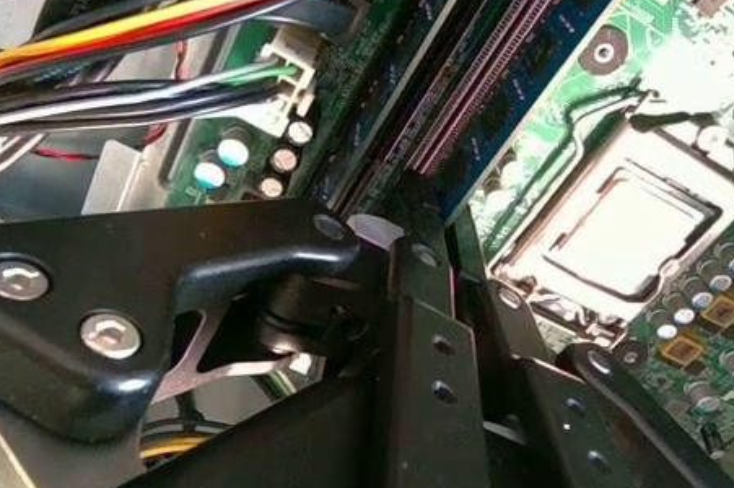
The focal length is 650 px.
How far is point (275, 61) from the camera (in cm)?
13.5
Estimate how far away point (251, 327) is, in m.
0.113
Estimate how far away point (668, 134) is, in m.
0.165
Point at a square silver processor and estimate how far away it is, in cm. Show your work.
Pixel: (648, 204)
Edge pixels: (558, 295), (698, 152)
Apparent span = √((698 − 558)² + (295 − 152)²) = 200 px
Physical span ≈ 5.5 cm
Distance from the camera = focal length × physical span / apparent span = 650 × 5.5 / 200 = 17.9 cm
